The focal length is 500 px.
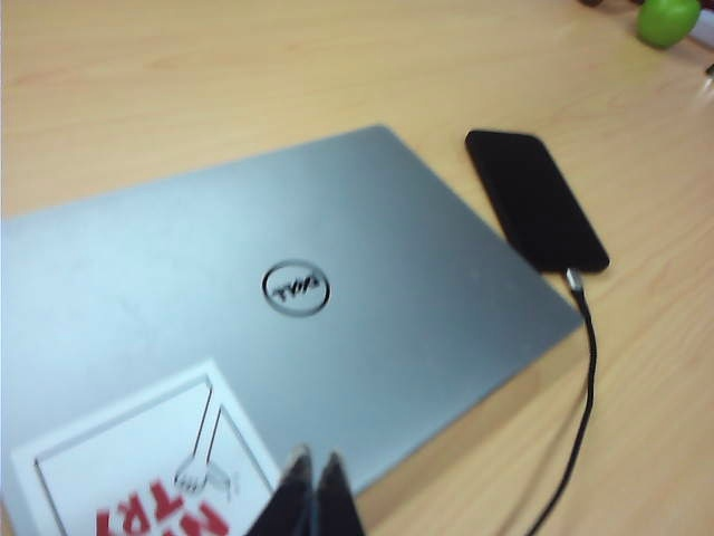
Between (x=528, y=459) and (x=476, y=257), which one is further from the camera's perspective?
(x=476, y=257)

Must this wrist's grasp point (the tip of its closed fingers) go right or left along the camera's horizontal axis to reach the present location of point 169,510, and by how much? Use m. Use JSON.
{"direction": "left", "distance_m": 0.073}

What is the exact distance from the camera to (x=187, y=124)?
0.401 metres

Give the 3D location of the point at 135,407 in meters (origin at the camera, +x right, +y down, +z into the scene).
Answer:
(-0.107, 0.064, 0.235)

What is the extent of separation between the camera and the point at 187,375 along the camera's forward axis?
0.251 metres

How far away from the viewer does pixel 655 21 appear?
74.3 centimetres

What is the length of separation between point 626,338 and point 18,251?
391 millimetres

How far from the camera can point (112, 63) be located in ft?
1.403

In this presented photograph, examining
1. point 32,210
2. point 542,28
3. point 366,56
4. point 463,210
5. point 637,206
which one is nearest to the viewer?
point 32,210

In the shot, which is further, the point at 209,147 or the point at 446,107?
the point at 446,107

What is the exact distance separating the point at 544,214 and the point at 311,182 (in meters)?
0.196

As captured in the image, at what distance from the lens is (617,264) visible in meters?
0.420

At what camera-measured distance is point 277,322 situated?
0.282m

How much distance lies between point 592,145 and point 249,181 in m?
0.375

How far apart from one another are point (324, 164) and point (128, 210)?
0.139m

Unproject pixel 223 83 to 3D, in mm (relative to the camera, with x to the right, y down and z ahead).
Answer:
(-126, -164, 447)

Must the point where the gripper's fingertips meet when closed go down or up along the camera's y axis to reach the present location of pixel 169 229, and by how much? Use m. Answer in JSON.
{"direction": "up", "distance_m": 0.062}

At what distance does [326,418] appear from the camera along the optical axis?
0.255 meters

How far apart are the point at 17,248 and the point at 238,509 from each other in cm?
18.2

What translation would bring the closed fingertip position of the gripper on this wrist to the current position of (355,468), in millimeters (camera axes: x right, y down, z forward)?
(4, 57, 148)

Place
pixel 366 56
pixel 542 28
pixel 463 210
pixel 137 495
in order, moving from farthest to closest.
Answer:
1. pixel 542 28
2. pixel 366 56
3. pixel 463 210
4. pixel 137 495

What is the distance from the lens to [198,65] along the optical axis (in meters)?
0.455

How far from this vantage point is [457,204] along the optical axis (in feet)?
1.266

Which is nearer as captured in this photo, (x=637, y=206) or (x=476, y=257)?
(x=476, y=257)

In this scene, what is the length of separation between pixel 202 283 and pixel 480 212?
0.235 meters

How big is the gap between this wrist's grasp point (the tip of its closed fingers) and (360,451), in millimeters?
163

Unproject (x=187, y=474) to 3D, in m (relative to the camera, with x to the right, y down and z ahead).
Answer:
(-0.078, 0.090, 0.223)
